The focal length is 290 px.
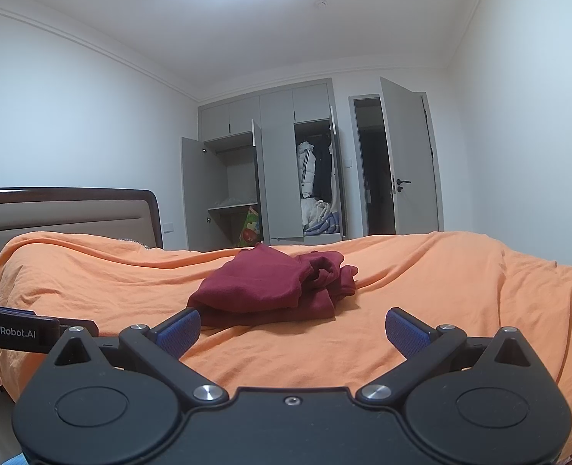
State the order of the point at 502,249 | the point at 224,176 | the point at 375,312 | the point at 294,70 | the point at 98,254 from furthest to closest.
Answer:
the point at 224,176 > the point at 294,70 > the point at 98,254 > the point at 502,249 > the point at 375,312

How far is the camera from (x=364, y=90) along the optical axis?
2842 millimetres

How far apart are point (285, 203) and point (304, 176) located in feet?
1.226

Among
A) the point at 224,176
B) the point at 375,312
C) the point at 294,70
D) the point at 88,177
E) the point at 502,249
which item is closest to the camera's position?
the point at 375,312

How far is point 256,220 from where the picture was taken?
10.687ft

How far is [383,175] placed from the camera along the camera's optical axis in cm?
304.8

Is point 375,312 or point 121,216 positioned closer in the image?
point 375,312

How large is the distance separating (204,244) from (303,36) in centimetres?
258.4

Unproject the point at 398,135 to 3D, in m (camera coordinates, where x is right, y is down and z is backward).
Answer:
(1.013, -0.887, -2.364)

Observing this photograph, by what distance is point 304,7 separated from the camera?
6.334 feet

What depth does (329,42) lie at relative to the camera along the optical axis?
250.4 cm

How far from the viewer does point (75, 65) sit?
157.3cm

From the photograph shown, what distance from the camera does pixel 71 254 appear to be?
577 millimetres

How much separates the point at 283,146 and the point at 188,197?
122.0 centimetres

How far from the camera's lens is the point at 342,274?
0.397 metres

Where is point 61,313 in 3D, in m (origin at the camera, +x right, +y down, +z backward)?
(-0.357, 0.124, -0.340)

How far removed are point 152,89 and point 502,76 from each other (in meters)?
3.214

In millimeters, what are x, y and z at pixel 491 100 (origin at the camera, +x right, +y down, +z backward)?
(1659, -1090, -1712)

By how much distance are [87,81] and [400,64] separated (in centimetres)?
314.6

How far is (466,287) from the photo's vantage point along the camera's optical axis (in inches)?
15.29

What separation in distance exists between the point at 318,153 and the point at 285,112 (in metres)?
0.603

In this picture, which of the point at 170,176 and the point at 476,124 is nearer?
the point at 476,124

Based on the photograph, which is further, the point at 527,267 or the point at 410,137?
the point at 410,137
